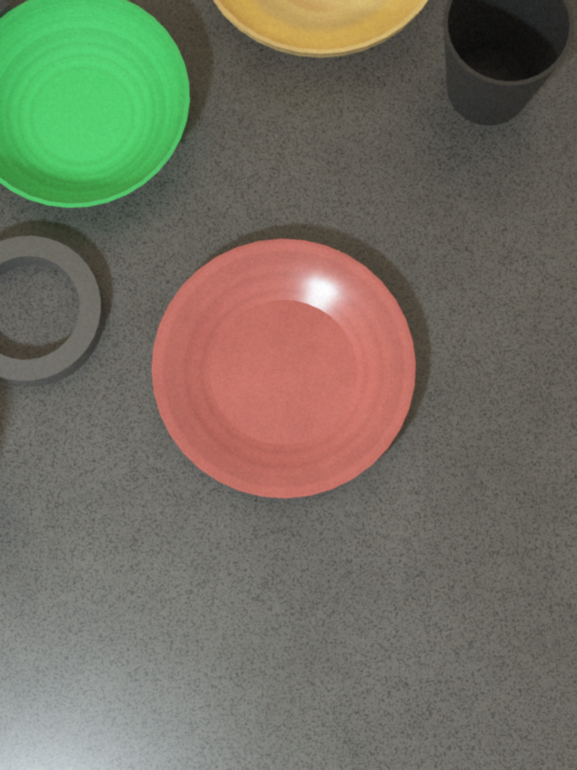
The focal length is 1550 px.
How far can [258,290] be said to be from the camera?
1123mm

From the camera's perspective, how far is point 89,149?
1147mm

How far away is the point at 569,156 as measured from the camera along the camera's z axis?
1148 mm

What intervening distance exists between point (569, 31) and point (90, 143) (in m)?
0.357

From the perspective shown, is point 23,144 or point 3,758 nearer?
point 3,758

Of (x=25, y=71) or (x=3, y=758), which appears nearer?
(x=3, y=758)

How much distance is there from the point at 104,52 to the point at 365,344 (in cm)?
29.5

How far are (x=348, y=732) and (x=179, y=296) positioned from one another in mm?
329

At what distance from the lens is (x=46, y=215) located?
1142 millimetres

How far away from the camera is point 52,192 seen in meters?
1.120

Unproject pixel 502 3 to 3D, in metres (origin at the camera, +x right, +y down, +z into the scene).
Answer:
(0.152, -0.271, 1.098)

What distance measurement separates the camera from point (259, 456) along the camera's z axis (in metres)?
1.100

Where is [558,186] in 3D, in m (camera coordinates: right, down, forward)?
(0.200, -0.147, 1.144)

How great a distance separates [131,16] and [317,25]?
13.9 centimetres

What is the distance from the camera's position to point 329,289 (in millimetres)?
1120

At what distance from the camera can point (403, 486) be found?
1.104 metres
